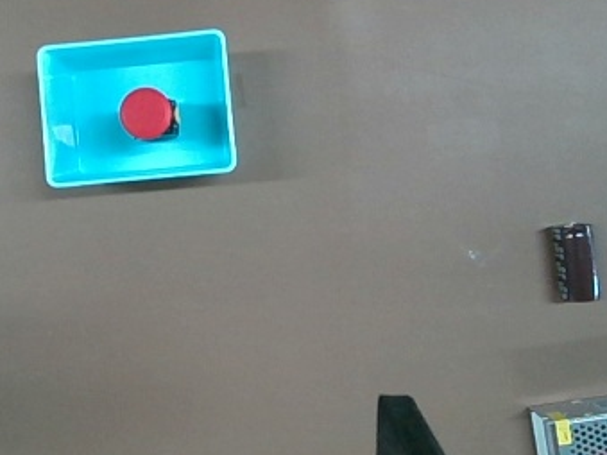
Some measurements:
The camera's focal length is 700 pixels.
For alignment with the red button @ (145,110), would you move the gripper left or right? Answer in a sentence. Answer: To center on the red button @ (145,110), the arm must translate left.
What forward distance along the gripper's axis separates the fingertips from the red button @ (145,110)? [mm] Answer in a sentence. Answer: Only counting the approach direction, the red button @ (145,110) is forward of the fingertip plane by 354 mm.
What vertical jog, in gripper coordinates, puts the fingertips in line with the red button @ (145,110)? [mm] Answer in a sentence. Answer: In the end effector's frame, the vertical correction needed to align with the red button @ (145,110) is 63 mm up.
